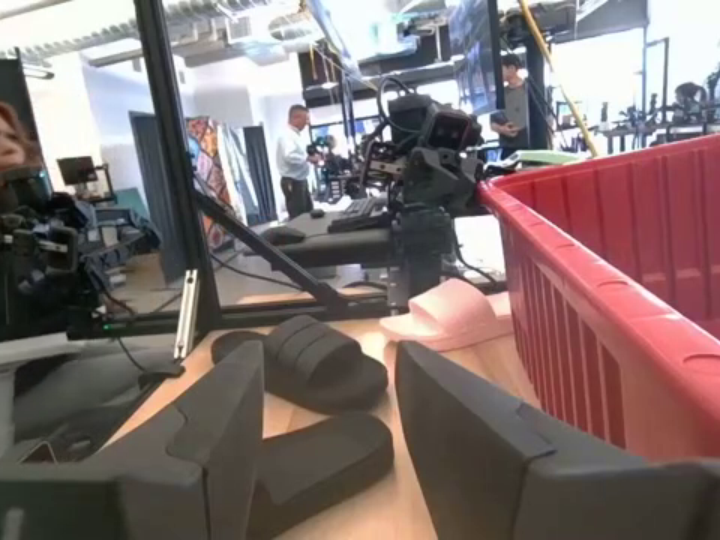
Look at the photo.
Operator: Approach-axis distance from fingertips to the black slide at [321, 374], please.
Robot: 34.2cm
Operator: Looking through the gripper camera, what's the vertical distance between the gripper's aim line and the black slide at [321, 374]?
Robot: 22.1cm down
